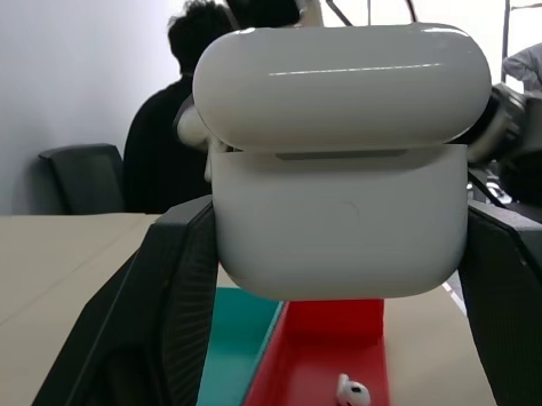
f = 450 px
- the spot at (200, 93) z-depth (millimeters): 80
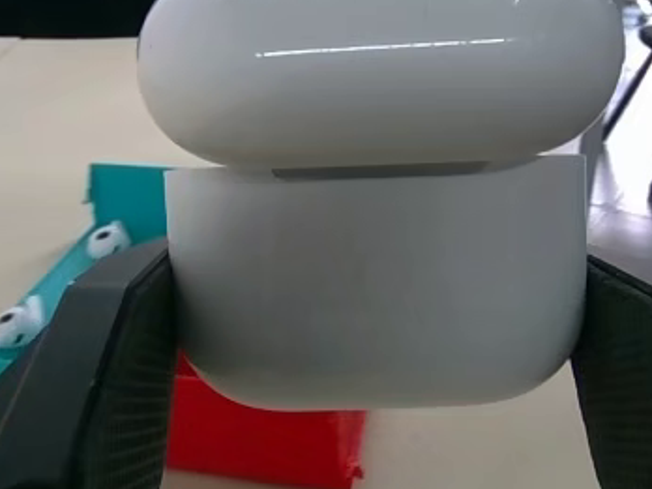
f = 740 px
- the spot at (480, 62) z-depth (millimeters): 75
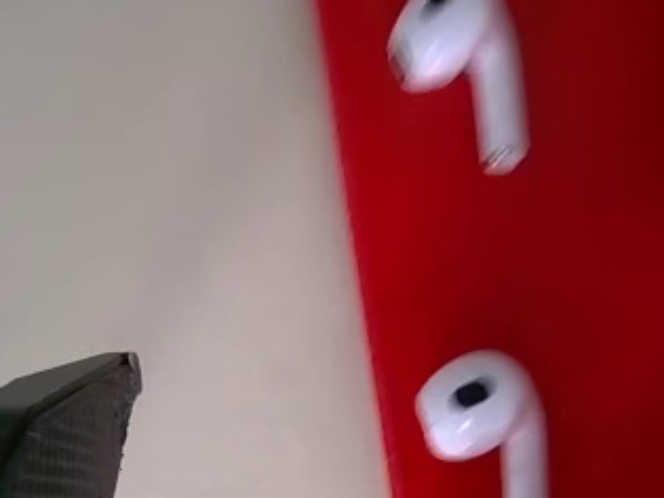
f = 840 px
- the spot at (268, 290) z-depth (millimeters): 204
